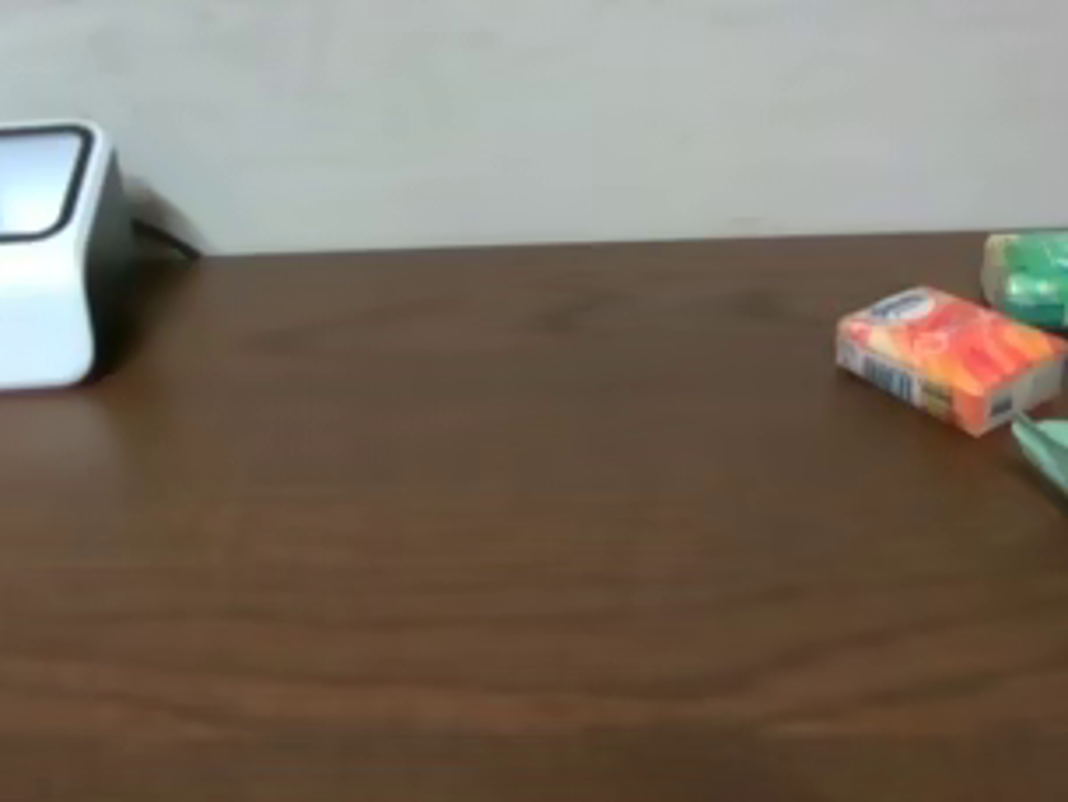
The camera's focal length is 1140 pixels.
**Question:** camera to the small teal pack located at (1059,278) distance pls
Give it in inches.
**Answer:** It's roughly 18.7 in from the lens.

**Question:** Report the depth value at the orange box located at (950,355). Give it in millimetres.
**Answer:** That's 429 mm.

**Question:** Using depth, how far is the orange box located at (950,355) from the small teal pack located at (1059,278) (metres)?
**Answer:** Around 0.087 m.

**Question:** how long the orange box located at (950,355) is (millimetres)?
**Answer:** 79 mm or so.

